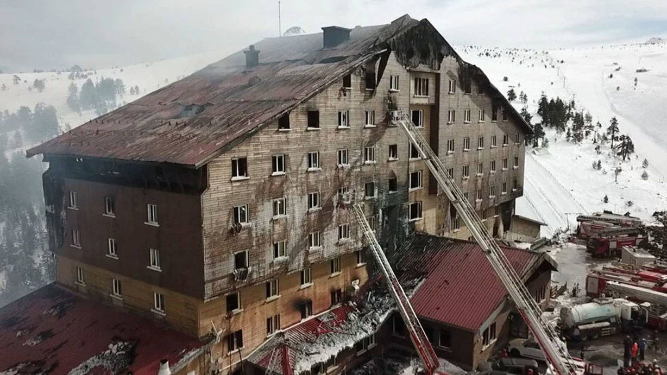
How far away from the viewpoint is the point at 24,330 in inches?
1030

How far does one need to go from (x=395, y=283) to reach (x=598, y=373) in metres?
10.3

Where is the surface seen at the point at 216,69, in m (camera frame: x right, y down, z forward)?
(-8.38, -8.52, 38.40)

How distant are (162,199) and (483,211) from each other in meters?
26.6

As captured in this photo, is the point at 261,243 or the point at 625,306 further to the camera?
the point at 625,306

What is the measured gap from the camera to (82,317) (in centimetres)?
2657

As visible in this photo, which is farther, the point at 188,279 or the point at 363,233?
the point at 363,233

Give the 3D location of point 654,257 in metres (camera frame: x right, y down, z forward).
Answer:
(25.57, 5.57, 42.66)

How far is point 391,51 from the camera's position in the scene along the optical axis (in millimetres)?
30584

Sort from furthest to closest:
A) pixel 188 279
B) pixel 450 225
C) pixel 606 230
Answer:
pixel 606 230 → pixel 450 225 → pixel 188 279

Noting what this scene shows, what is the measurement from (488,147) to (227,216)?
81.2 ft

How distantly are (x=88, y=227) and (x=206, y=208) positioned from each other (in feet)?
31.3

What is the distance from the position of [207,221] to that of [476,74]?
2417 centimetres

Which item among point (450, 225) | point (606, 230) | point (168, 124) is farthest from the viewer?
point (606, 230)

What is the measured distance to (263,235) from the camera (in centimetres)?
2447

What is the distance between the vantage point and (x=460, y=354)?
86.5 feet

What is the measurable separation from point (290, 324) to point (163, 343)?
642 cm

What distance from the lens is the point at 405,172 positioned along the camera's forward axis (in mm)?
32648

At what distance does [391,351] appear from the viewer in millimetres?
28903

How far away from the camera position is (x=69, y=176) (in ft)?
93.3

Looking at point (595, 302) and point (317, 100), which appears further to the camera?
point (595, 302)

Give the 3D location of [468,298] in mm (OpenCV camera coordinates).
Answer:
(6921, 5681, 27440)

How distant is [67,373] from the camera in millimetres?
22268
